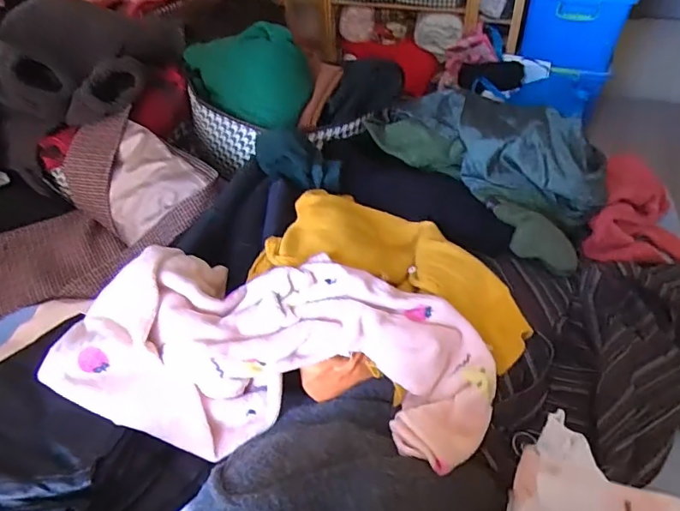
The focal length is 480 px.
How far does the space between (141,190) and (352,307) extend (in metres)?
0.48

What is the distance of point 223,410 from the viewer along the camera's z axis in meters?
0.58

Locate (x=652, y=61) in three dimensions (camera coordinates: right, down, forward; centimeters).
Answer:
(151.1, -93.9, 233.4)

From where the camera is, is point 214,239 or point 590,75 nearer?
point 214,239

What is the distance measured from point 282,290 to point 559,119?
20.71 inches

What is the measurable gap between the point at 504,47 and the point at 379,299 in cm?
172.3

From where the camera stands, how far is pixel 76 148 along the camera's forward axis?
87.3 cm

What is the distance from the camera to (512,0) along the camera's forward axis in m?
1.84

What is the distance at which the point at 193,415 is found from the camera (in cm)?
56.3

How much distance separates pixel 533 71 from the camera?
1836mm

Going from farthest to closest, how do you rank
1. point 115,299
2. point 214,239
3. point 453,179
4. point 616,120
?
point 616,120 > point 453,179 > point 214,239 > point 115,299

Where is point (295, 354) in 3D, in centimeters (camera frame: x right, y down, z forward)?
(-5.5, 12.0, 58.6)

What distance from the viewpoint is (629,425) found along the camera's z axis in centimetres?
55.8

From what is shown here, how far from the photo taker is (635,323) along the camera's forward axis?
2.128ft

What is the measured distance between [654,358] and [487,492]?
0.28 m

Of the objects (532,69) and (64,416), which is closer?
(64,416)

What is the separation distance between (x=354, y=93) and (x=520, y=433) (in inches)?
24.78

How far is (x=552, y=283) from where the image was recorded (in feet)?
2.30

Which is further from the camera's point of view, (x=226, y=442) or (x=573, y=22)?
(x=573, y=22)

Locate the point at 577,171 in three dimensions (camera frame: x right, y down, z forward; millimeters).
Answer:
(367, -129, 744)

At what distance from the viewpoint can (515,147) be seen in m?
0.77

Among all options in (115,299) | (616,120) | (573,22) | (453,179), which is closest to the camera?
(115,299)

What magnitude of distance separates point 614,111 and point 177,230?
6.967 feet
